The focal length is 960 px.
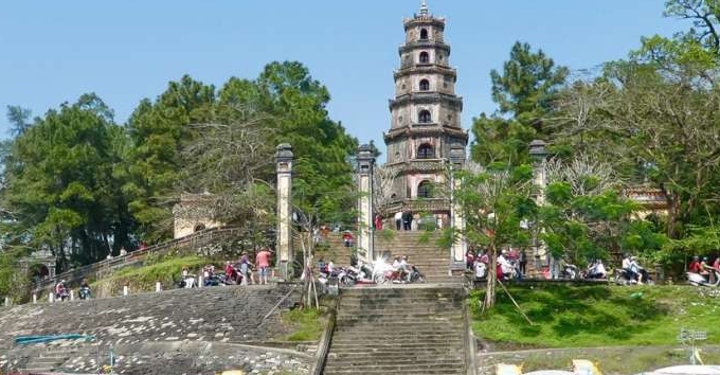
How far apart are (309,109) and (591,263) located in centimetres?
2298

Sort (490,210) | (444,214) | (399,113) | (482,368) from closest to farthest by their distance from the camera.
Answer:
(482,368)
(490,210)
(444,214)
(399,113)

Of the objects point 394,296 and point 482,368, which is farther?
point 394,296

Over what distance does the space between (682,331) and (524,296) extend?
355 inches

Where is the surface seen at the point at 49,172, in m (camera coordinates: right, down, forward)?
(-15.97, -0.80, 50.57)

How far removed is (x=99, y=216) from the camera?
53.1 metres

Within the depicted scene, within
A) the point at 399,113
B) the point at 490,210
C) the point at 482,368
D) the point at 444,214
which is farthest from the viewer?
the point at 399,113

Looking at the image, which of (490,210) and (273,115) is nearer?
(490,210)

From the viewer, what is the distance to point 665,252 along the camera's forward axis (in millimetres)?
32211

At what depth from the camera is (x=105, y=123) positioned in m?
57.9

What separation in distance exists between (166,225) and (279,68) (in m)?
16.9

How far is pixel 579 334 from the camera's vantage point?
2678 centimetres

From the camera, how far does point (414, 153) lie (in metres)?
57.7

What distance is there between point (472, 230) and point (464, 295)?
2013 millimetres

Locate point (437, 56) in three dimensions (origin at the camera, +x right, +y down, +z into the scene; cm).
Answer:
(476, -797, 5828)

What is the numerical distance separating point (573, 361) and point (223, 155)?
25698mm

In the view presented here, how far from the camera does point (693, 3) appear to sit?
40566 mm

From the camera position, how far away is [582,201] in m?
28.9

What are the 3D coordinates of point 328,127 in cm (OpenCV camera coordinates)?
(-190, -368, 5928)

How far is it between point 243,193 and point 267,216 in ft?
9.72

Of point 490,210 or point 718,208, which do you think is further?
point 718,208

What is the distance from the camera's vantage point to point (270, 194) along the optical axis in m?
40.2

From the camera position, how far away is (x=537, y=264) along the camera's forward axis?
35.1 metres
